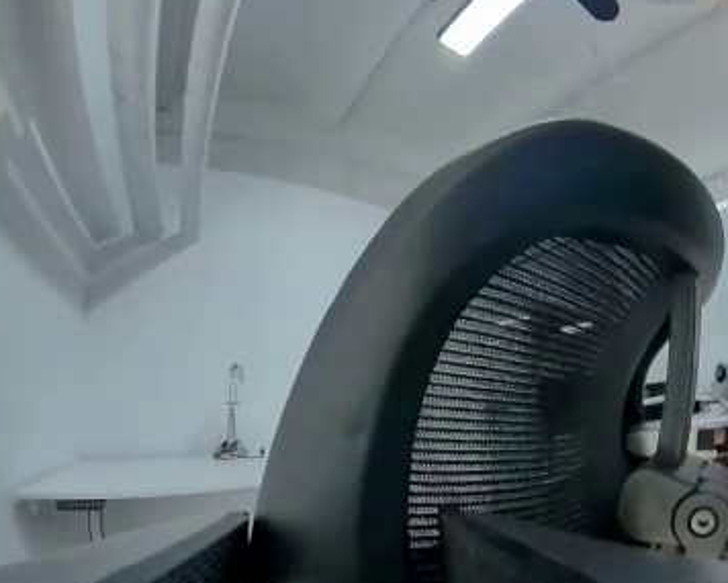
More than 7.9 centimeters between the camera and the spot at (477, 248)?
Yep
Find the depth of the spot at (95, 508). I need it in centimeters.
53.4 centimeters
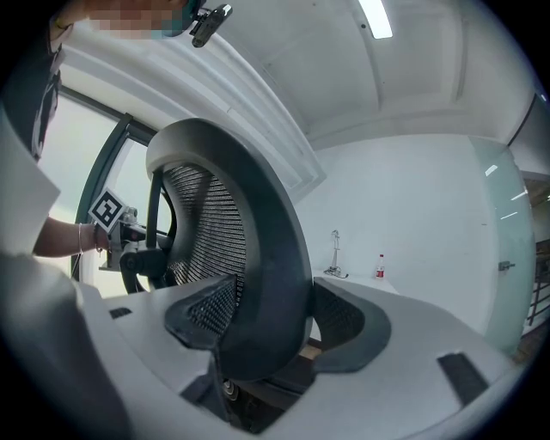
More than 60 centimeters between the camera and the spot at (253, 108)?
Yep
Find the depth of the spot at (313, 199). I need it in centimeters.
163.6 centimeters
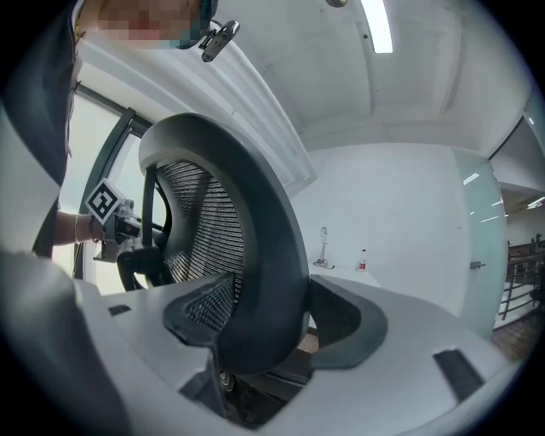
More than 200 centimeters between the camera and the spot at (351, 214)?
Nope
Find the depth of the spot at (311, 171). I need it in centimeters.
159.1 centimeters
